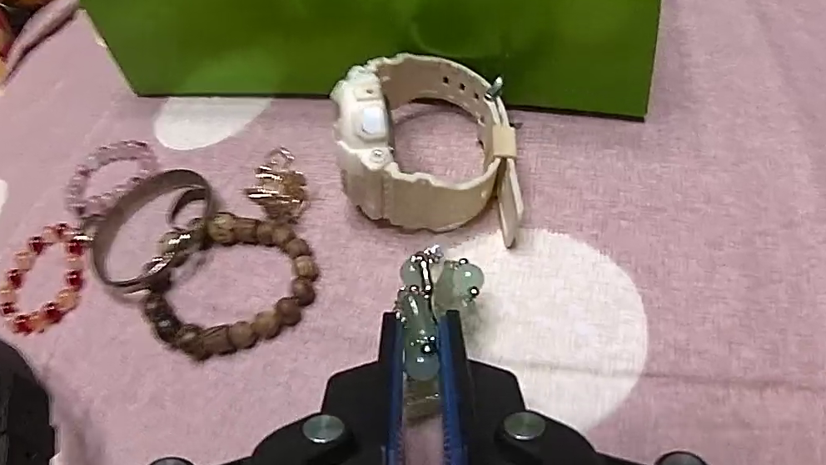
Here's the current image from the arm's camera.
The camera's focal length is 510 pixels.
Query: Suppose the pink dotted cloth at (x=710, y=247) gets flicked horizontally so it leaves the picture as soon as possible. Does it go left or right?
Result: right
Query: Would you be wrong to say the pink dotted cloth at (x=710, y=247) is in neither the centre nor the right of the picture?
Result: yes
